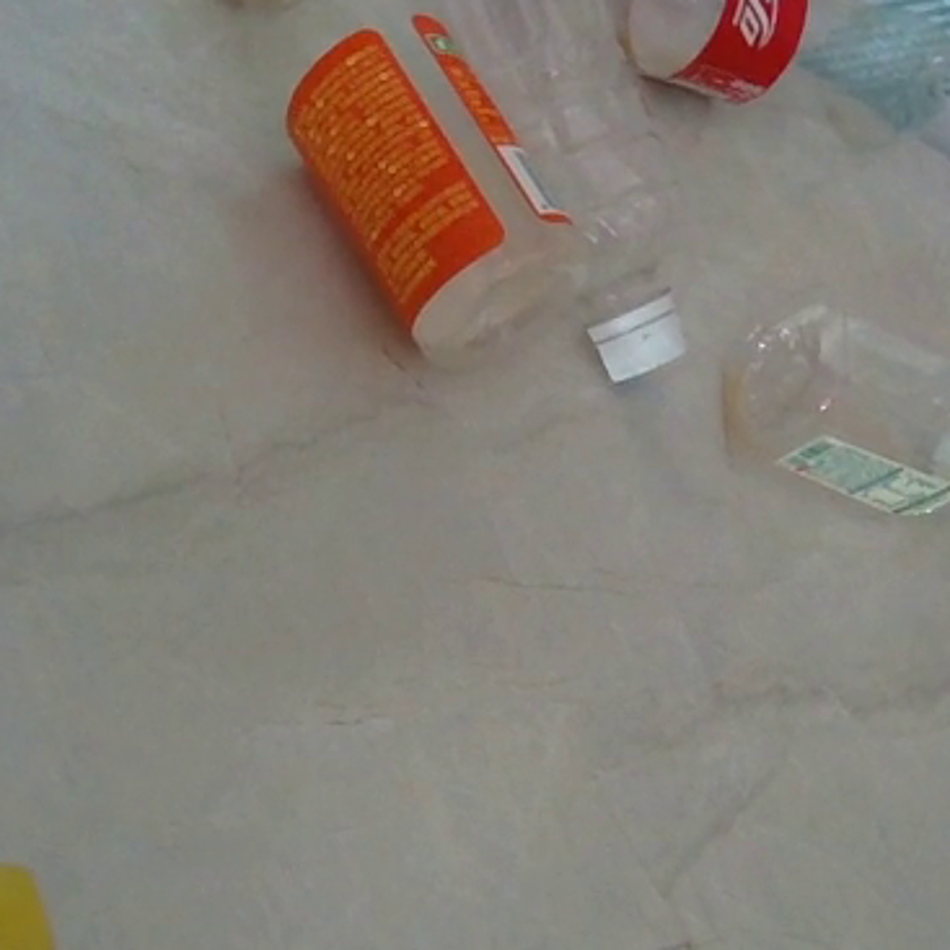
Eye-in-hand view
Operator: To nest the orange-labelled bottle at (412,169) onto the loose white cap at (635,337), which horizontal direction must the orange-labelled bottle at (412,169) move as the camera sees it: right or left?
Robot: right
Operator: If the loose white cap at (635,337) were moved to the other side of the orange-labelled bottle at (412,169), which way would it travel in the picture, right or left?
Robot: left
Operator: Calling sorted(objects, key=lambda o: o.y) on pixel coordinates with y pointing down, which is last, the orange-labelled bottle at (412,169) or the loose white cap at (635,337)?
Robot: the loose white cap
